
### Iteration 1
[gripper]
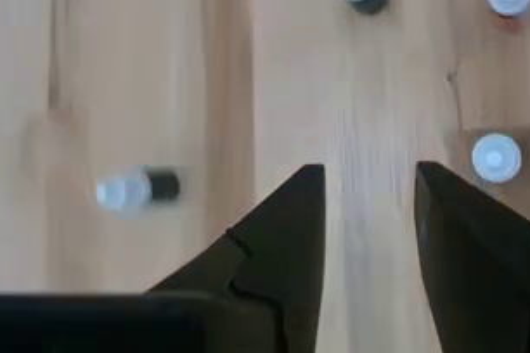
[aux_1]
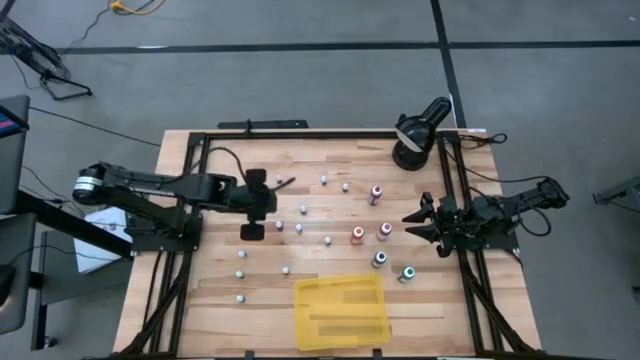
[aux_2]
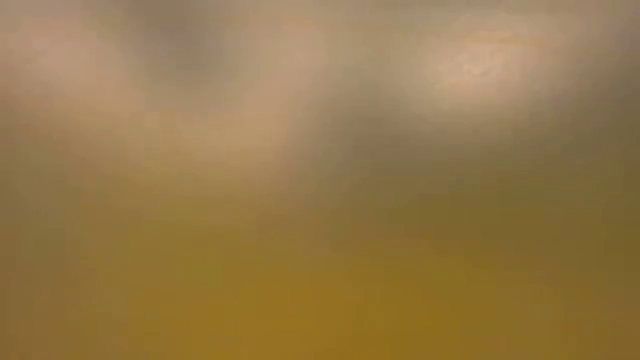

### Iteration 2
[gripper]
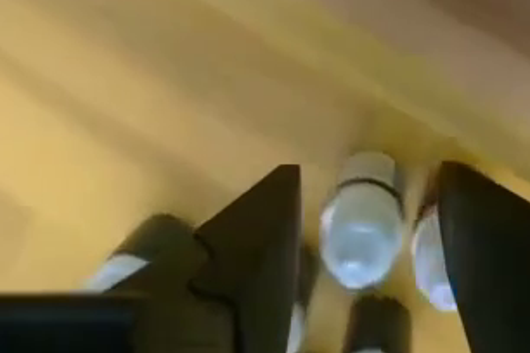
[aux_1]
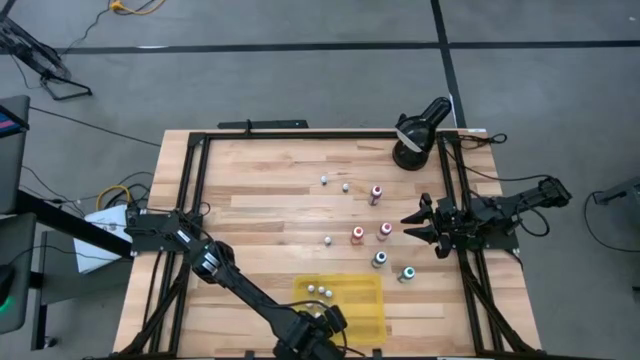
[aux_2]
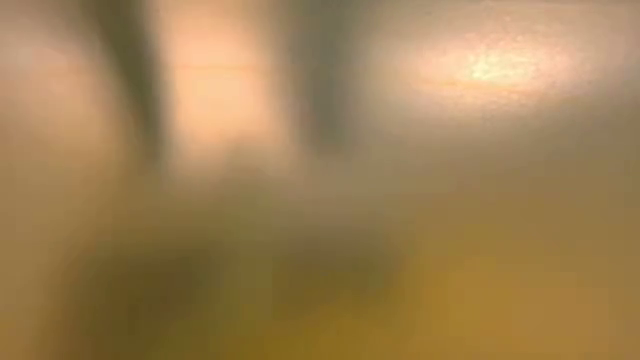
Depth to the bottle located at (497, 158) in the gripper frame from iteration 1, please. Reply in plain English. It's about 7.9 inches away.
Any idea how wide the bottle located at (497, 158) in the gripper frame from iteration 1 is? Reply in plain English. My estimate is 0.7 inches.
